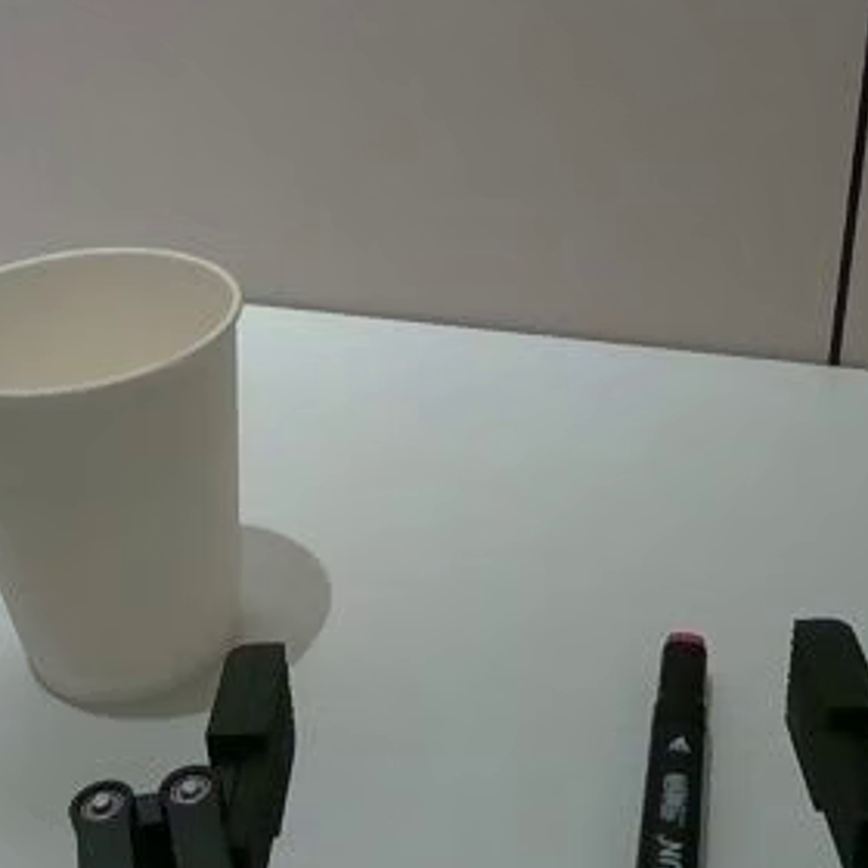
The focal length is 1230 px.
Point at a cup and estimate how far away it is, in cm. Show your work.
Location: (106, 581)
Edge pixels: (69, 252), (69, 699)
Size in the image = 699 − 252 = 447 px
Actual size ≈ 12.9 cm
Depth = focal length × actual size / size in the image = 1230 × 12.9 / 447 = 35.5 cm
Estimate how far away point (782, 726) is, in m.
0.343
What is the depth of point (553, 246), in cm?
53.0
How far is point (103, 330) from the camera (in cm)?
36.6
